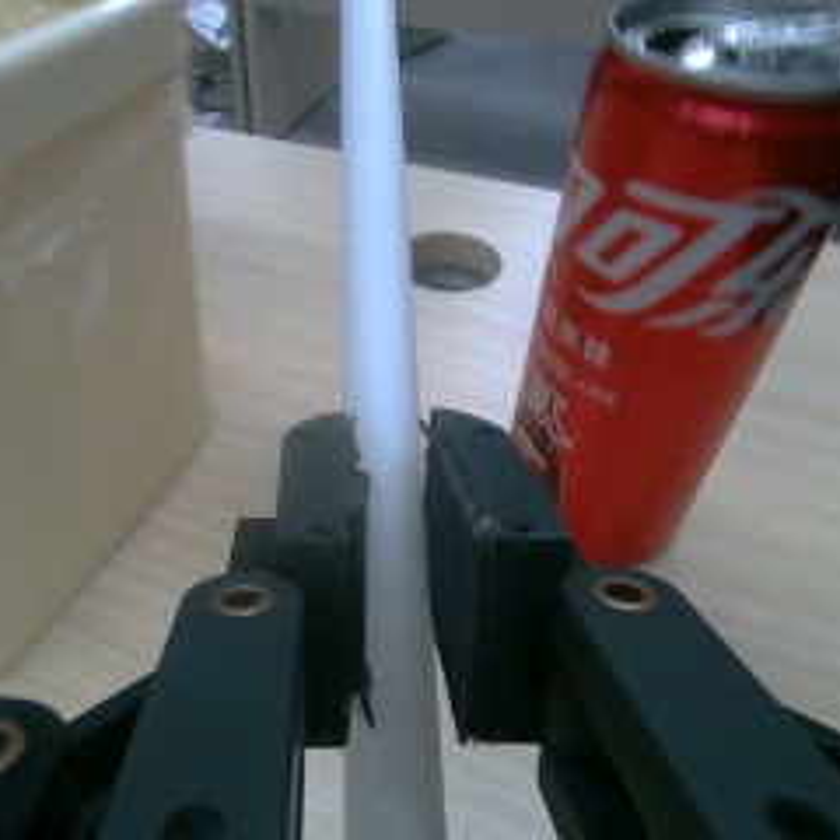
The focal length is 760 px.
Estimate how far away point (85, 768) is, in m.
0.062
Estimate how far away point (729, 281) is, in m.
0.154
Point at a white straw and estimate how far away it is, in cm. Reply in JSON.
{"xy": [393, 761], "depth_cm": 8.0}
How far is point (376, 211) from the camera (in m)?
0.133
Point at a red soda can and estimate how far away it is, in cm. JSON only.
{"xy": [736, 106], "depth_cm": 13.4}
